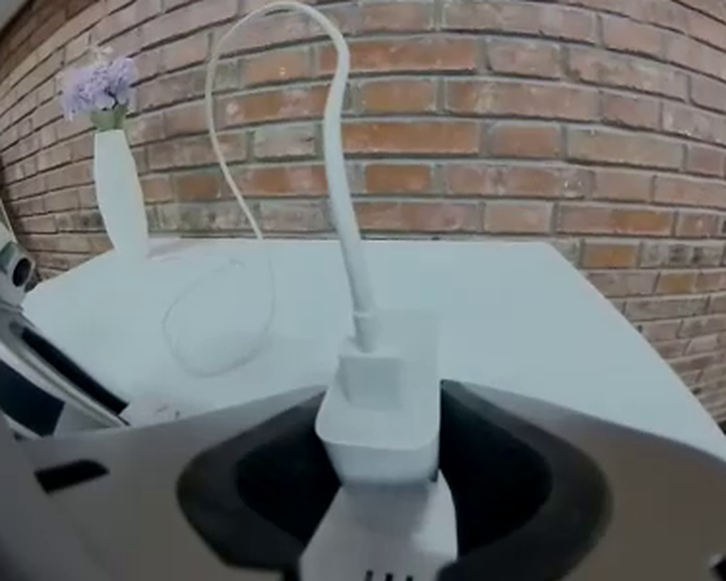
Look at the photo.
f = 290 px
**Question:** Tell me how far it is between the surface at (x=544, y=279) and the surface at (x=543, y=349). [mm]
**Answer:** Around 130 mm.

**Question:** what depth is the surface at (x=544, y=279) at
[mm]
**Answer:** Around 304 mm.

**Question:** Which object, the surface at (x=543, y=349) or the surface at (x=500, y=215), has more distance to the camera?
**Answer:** The surface at (x=500, y=215).

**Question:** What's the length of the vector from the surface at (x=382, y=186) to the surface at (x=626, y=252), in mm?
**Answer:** Around 441 mm.

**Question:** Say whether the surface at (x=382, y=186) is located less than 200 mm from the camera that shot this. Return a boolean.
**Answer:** False

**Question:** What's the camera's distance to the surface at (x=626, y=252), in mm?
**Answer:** Around 391 mm.

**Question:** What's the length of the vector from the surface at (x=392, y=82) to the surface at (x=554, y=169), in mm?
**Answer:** Around 276 mm.

